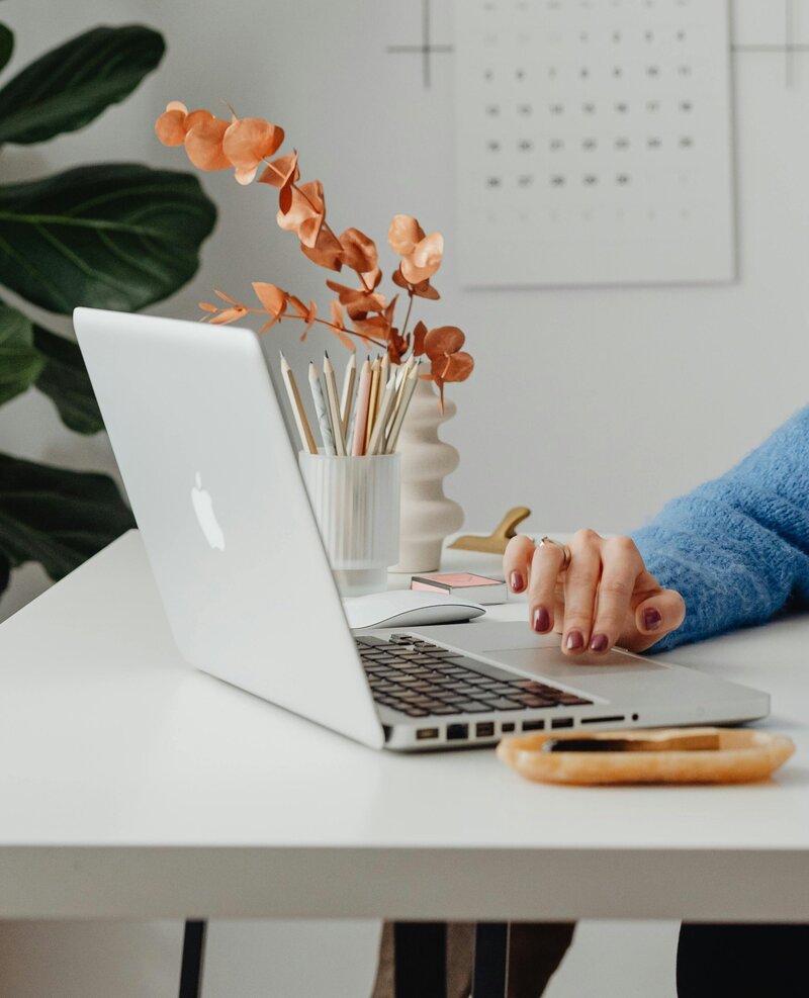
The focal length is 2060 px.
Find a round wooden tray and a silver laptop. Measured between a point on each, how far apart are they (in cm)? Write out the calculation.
Round wooden tray: pixel (651, 764), depth ~ 98.2 cm
Silver laptop: pixel (286, 576), depth ~ 105.7 cm
Difference across the image ~ 19.8 cm
Depth difference = 105.7 - 98.2 = 7.5 cm
Distance = sqrt(difference across the image**2 + depth difference**2) = sqrt(19.8**2 + 7.5**2) = 21.2 cm
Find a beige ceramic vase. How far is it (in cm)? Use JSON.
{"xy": [425, 482], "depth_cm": 162.2}
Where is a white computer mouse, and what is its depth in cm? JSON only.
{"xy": [408, 609], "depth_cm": 132.1}
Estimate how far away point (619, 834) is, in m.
0.929
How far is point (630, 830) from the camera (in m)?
0.933
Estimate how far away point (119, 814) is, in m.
0.956
